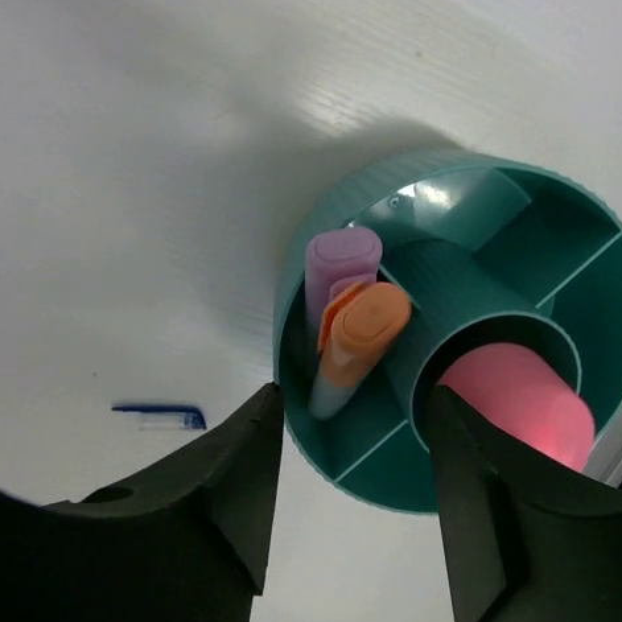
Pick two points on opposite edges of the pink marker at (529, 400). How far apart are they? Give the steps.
Real size ~ 4.3 cm
Edge pixels: (468, 353), (590, 447)
Apparent size = sqrt((590 - 468)**2 + (447 - 353)**2) = 154 px
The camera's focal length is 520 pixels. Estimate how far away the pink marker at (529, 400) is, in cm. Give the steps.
Distance = focal length * real size / apparent size = 520 * 4.3 / 154 = 14.5 cm
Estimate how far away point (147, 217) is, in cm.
24.7
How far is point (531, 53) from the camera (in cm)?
24.9
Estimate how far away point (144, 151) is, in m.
0.236
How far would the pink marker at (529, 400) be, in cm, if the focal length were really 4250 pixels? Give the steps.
Distance = focal length * real size / apparent size = 4250 * 4.3 / 154 = 118.7 cm
